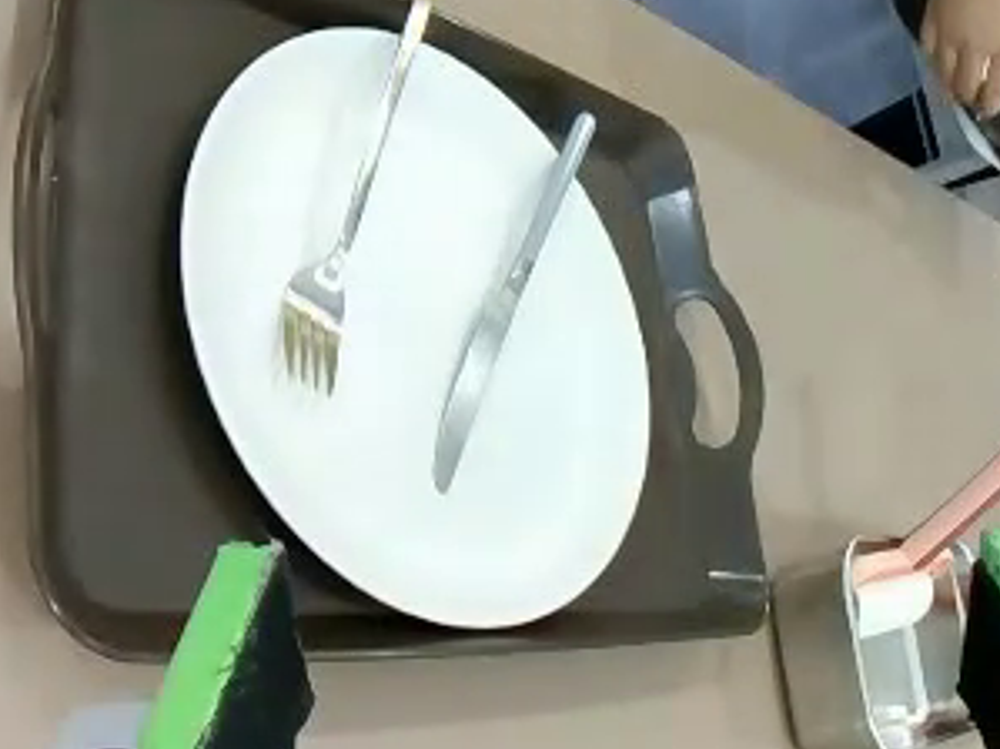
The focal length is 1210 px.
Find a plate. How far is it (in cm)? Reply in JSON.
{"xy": [533, 516], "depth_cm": 50.0}
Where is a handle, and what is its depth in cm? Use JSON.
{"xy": [941, 529], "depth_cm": 65.4}
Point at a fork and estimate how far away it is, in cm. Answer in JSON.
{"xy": [309, 315], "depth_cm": 44.9}
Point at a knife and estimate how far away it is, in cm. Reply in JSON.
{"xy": [479, 349], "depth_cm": 51.4}
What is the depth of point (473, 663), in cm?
46.7
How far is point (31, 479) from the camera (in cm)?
34.5
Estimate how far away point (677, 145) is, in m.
0.69
